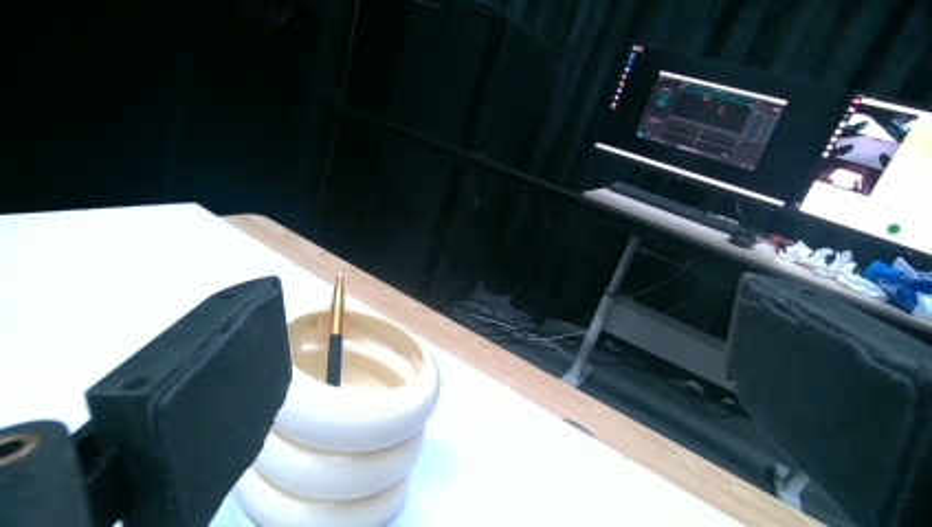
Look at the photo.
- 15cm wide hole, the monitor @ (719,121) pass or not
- no
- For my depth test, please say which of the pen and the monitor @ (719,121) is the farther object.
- the monitor
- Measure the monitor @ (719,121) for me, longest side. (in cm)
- ~62.1cm
